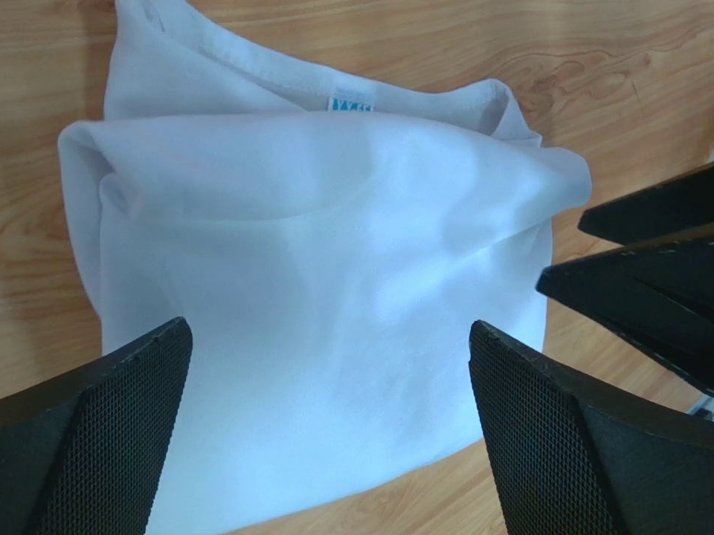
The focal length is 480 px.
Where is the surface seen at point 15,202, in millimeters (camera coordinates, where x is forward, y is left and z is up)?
(158, 117, 22)

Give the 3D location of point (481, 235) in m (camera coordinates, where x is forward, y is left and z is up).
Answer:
(0.236, -0.059, 0.015)

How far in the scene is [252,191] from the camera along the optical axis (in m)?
0.167

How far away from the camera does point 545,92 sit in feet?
1.008

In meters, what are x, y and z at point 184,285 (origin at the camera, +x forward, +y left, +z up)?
(0.169, 0.062, -0.007)

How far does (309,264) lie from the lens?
7.71 inches

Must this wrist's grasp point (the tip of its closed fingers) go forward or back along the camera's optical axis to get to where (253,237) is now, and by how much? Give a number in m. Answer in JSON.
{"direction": "forward", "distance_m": 0.031}

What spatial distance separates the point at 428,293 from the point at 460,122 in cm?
9.8

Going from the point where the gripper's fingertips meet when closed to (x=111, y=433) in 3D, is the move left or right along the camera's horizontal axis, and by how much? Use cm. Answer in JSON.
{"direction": "left", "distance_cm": 4.1}

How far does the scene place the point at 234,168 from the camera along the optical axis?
16.2 centimetres

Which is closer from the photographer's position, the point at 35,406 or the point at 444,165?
the point at 35,406

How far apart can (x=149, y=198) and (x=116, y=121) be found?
0.087 ft

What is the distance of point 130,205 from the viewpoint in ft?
0.507

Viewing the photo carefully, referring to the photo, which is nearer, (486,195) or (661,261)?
(661,261)

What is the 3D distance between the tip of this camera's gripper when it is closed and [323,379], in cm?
6.6

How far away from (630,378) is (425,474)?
0.811 ft

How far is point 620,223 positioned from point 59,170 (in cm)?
27.7

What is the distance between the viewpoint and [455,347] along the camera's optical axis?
0.252 meters

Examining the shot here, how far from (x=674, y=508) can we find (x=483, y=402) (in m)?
0.075

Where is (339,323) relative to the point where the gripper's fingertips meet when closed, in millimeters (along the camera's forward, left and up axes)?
(61, -1, -4)

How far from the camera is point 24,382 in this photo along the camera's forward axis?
0.554ft

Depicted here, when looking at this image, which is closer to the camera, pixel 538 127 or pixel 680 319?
pixel 680 319

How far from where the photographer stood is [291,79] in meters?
0.208

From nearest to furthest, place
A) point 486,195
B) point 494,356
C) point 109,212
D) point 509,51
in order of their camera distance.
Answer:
point 494,356 → point 109,212 → point 486,195 → point 509,51

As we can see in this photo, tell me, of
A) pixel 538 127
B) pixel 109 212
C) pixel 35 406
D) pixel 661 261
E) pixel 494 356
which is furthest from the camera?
pixel 538 127

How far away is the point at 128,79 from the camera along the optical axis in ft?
0.532

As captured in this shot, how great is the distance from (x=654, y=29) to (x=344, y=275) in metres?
0.326
